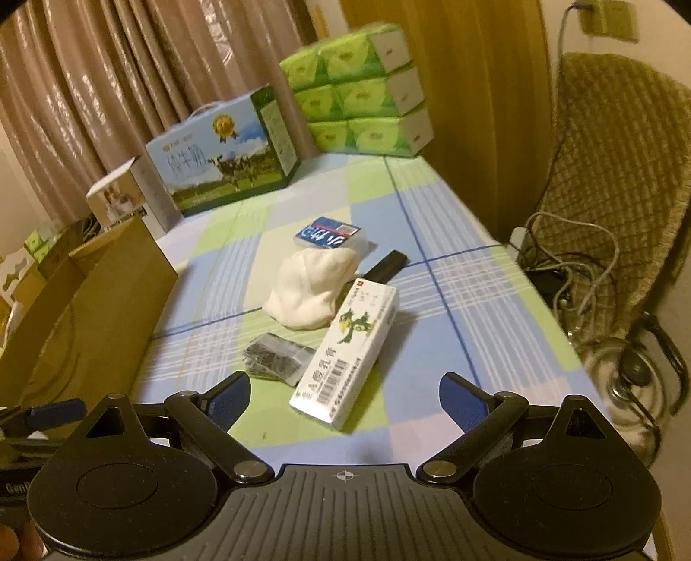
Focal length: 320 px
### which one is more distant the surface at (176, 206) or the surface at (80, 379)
the surface at (176, 206)

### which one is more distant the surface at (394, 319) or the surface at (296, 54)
the surface at (296, 54)

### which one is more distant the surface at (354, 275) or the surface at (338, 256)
the surface at (354, 275)

